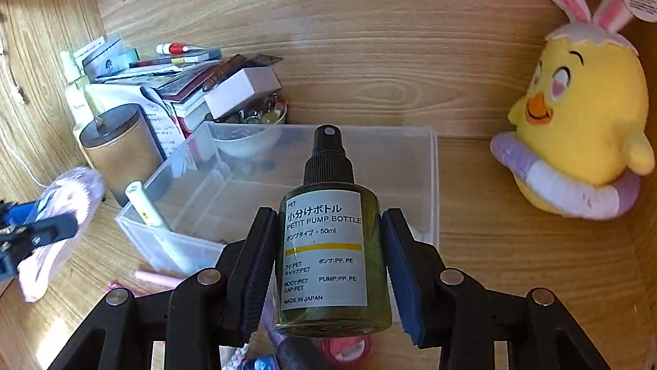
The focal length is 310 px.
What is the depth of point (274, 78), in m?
0.404
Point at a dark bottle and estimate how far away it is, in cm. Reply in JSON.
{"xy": [331, 272], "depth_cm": 8.8}
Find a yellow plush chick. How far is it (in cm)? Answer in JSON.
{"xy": [580, 118], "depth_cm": 18.3}
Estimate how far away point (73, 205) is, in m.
0.167
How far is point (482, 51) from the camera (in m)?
0.315
